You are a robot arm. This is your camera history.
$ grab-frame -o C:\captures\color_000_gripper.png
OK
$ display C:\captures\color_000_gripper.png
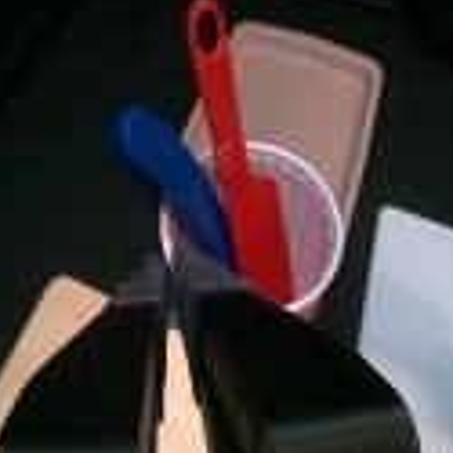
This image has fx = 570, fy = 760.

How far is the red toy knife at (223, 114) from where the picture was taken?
12.4 inches
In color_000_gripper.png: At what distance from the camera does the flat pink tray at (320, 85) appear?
21.5 inches
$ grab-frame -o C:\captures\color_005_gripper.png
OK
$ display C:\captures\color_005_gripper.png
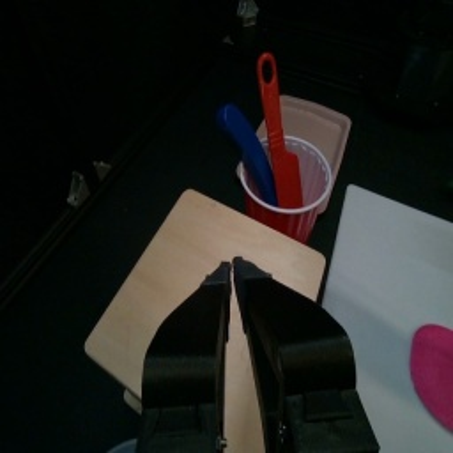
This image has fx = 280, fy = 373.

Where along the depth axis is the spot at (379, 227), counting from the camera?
15.2 inches
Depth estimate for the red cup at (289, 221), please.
10.8 inches
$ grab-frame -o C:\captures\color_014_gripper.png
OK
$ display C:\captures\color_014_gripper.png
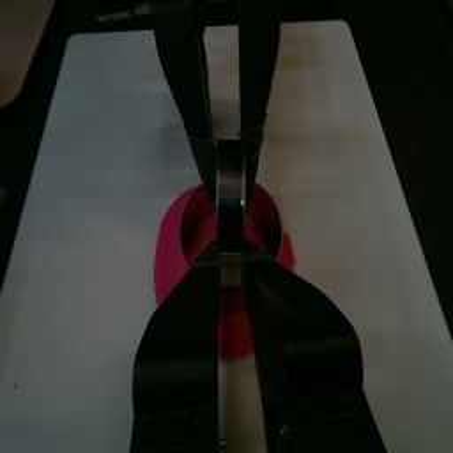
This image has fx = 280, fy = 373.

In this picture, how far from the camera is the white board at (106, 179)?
7.0 inches
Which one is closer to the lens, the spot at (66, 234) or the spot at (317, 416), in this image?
The spot at (317, 416)
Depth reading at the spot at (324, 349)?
2.9 inches
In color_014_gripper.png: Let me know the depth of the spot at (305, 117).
7.7 inches
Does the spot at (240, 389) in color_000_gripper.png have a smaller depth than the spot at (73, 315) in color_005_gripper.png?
Yes
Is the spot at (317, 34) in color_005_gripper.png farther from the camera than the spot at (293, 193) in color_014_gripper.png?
Yes
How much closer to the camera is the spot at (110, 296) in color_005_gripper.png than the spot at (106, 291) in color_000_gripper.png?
2.7 inches
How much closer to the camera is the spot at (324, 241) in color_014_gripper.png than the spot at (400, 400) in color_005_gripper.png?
4.2 inches
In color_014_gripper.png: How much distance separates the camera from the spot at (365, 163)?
7.3 inches
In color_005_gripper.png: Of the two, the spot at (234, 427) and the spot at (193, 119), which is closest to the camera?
The spot at (234, 427)
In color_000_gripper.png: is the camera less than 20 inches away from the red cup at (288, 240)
Yes
